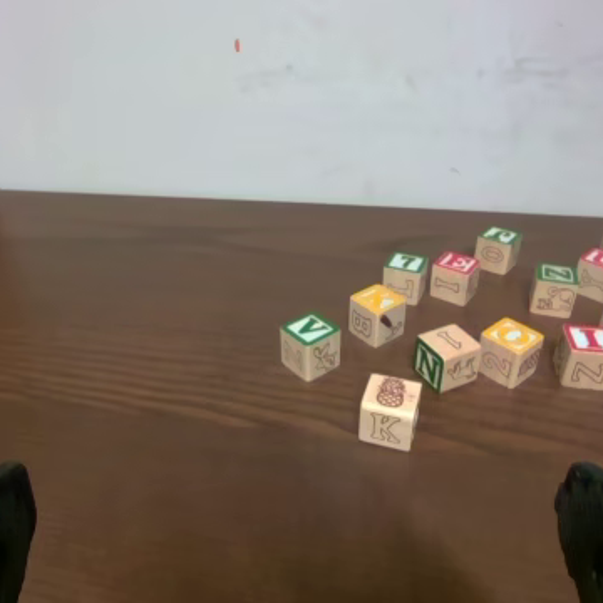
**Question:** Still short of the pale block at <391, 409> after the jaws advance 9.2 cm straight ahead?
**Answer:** Yes

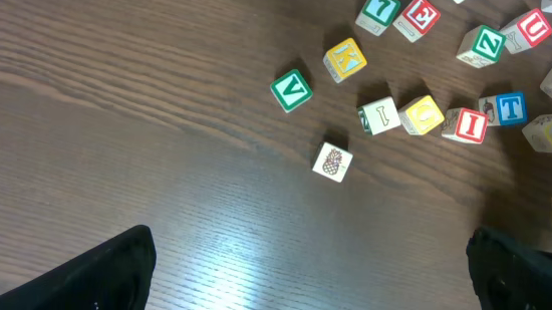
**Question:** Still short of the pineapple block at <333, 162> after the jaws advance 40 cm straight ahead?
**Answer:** No

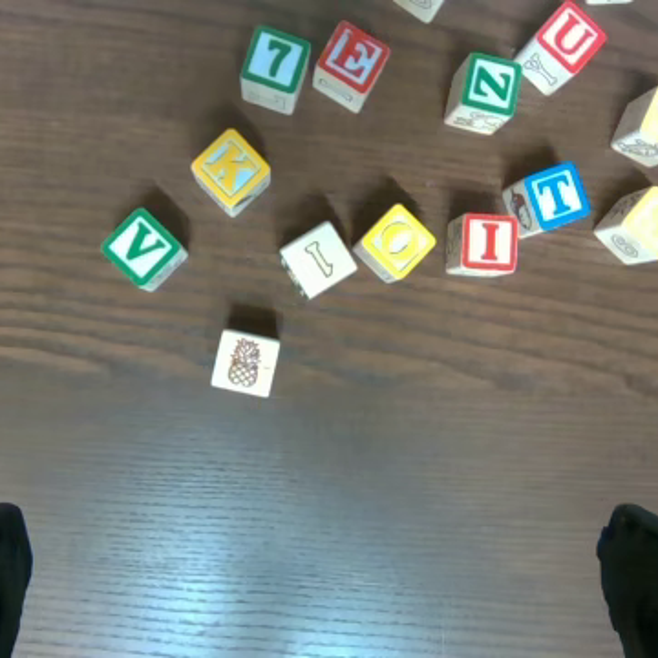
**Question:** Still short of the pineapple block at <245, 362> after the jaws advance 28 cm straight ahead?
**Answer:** No

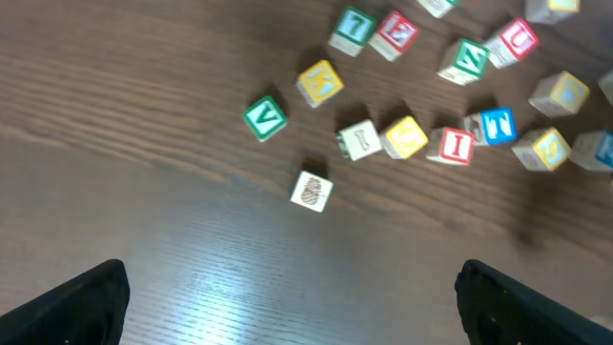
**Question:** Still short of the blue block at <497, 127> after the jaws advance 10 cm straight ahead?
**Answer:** Yes

